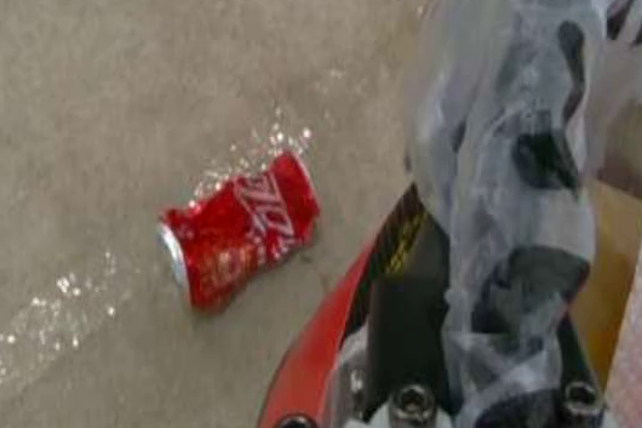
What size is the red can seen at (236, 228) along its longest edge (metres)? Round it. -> 0.12 metres
